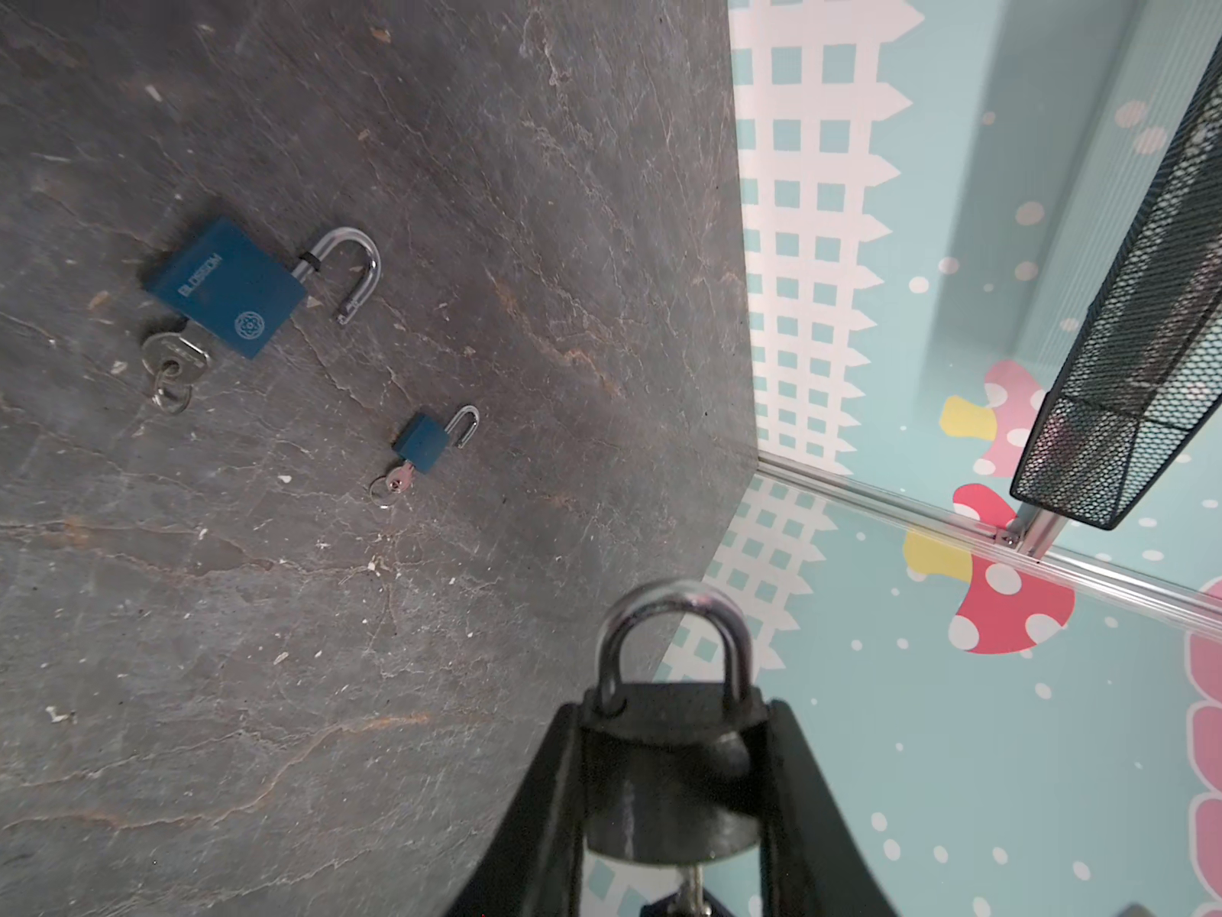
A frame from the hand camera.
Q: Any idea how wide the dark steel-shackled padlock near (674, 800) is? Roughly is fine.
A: 0.03 m
